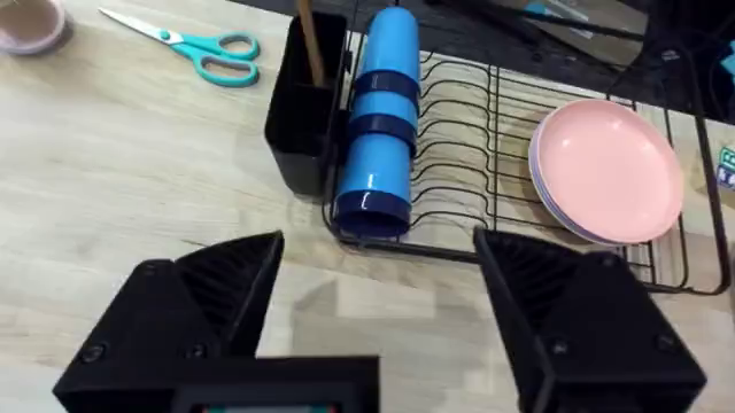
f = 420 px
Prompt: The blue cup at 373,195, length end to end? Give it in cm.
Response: About 10 cm.

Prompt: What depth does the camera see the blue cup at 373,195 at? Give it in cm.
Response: About 38 cm.

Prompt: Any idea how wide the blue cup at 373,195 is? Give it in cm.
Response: About 6 cm.

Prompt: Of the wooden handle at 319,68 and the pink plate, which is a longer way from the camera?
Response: The pink plate.

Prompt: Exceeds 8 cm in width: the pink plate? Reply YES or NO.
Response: YES.

